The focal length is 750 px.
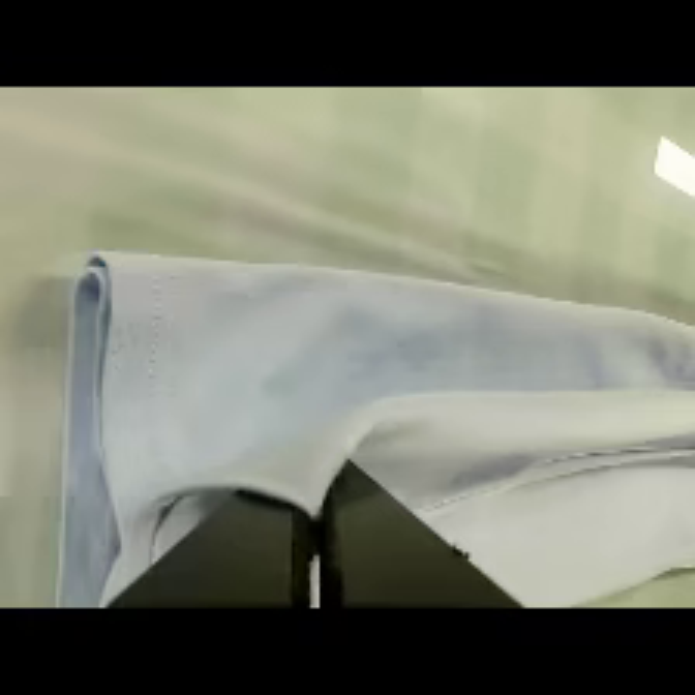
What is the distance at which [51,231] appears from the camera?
0.621 ft

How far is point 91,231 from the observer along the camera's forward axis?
7.72 inches

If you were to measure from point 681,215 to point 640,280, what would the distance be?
0.046 meters

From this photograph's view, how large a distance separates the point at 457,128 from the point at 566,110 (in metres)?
0.068

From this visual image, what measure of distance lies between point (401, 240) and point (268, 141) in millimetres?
64

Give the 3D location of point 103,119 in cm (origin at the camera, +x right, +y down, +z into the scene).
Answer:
(-5.8, -6.3, 19.6)

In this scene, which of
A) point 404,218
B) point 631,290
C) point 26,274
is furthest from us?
point 631,290

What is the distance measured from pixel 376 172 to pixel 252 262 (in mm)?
59

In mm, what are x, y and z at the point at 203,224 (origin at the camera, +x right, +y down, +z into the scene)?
(-35, -39, 216)

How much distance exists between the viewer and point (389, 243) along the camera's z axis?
0.863 ft

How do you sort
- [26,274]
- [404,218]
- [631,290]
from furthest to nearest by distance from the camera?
[631,290] → [404,218] → [26,274]

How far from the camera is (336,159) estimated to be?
0.245 m

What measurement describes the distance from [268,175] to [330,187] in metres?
0.025

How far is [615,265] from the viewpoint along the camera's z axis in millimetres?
354

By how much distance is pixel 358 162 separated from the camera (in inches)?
9.89

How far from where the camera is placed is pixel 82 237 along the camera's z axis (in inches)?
7.69

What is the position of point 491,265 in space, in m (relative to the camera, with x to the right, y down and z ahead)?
(0.067, -0.038, 0.299)

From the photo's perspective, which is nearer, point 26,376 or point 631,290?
point 26,376

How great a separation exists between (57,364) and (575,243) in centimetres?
23.3

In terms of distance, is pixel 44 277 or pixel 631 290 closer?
pixel 44 277

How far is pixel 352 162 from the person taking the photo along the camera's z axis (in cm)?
24.9

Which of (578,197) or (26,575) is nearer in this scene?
(26,575)

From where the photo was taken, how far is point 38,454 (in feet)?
0.637
